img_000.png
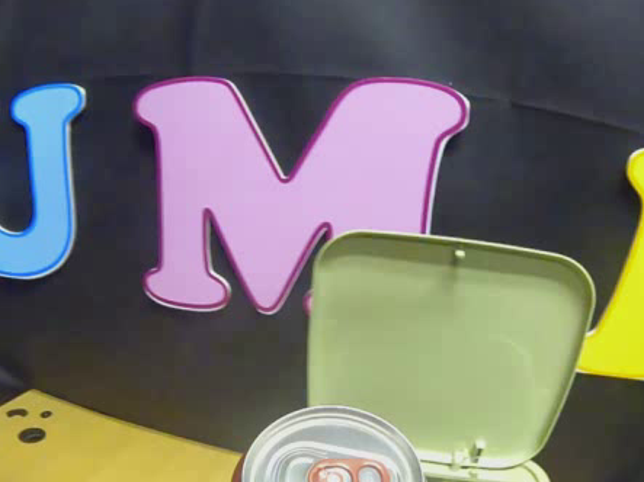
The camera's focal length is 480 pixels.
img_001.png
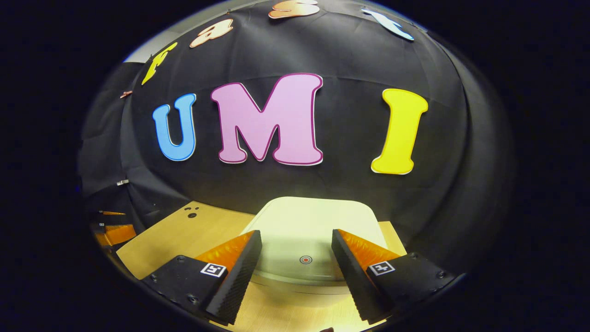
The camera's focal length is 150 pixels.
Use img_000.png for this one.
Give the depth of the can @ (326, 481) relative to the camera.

~106 mm

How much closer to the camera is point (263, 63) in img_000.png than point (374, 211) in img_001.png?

75 mm

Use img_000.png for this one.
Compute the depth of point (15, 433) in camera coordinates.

~630 mm

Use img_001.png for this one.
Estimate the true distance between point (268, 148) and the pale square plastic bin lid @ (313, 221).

~284 mm

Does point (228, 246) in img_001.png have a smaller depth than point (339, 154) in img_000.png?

yes

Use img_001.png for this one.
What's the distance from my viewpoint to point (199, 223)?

~550 mm

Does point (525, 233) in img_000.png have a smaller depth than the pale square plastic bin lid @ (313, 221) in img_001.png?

no

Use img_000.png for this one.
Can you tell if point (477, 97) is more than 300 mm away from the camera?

yes

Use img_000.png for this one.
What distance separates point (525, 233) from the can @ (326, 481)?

~383 mm

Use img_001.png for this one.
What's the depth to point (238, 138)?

~424 mm

